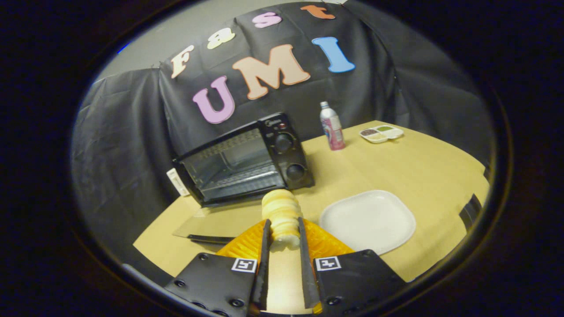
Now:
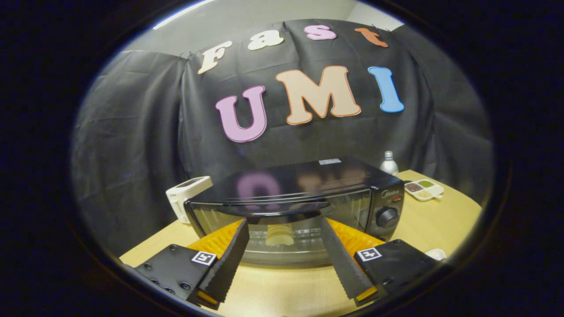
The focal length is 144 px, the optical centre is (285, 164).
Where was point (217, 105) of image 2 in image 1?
[193, 99]
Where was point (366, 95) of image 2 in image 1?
[314, 63]
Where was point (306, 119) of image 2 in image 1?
[263, 92]
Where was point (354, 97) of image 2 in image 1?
[302, 66]
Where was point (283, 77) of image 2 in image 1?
[238, 65]
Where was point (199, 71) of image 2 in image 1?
[172, 76]
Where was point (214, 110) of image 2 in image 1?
[193, 103]
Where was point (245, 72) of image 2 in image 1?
[210, 68]
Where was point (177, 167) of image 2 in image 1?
[174, 156]
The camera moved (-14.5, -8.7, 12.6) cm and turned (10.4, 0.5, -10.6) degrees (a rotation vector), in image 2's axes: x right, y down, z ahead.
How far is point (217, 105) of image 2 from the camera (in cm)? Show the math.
Same point in image 1: (193, 99)
Lens distortion: too large to triangulate
Estimated depth ≈ 67.4 cm
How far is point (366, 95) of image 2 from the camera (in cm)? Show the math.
Same point in image 1: (314, 63)
Lens distortion: too large to triangulate
Estimated depth ≈ 52.6 cm
